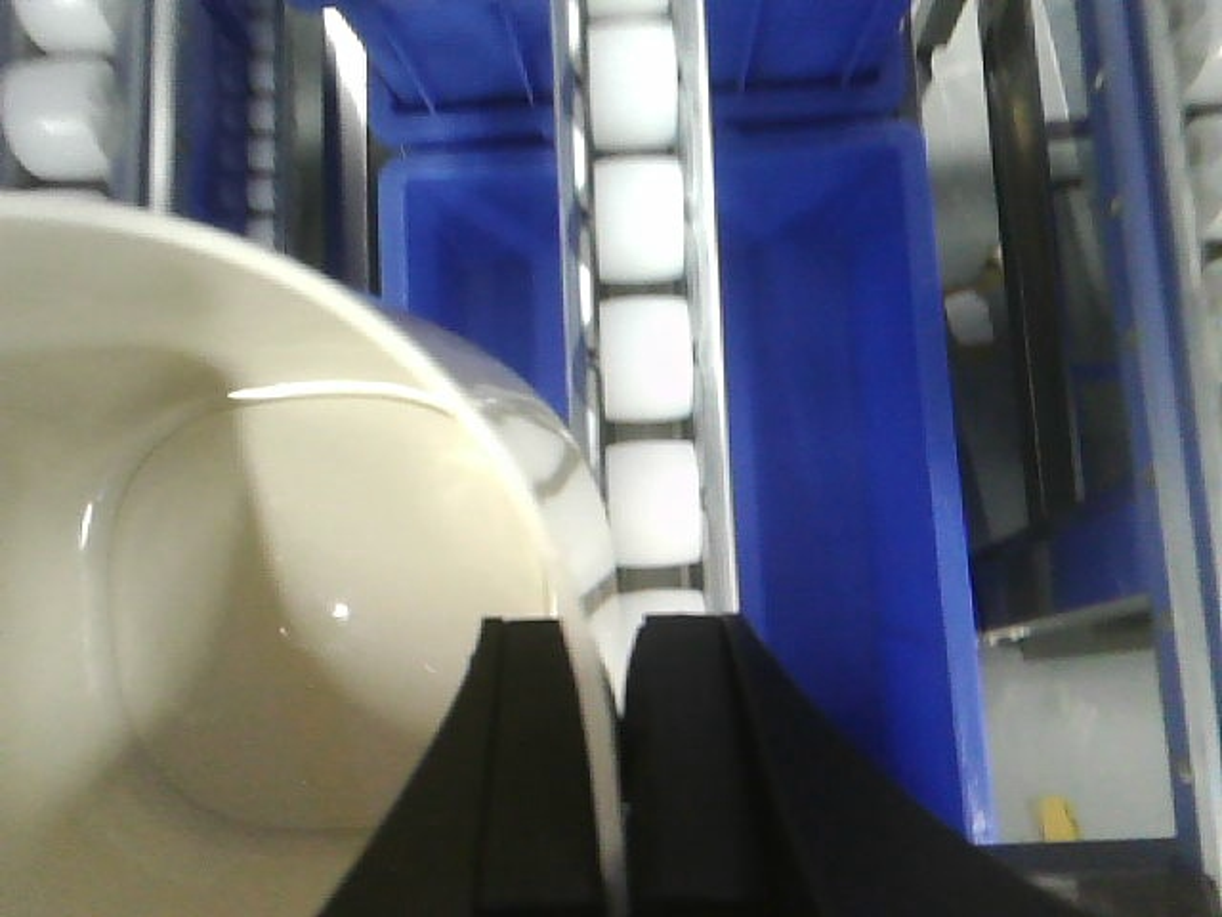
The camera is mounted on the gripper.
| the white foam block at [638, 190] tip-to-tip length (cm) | 3.0 |
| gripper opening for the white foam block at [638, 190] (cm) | 2.1 |
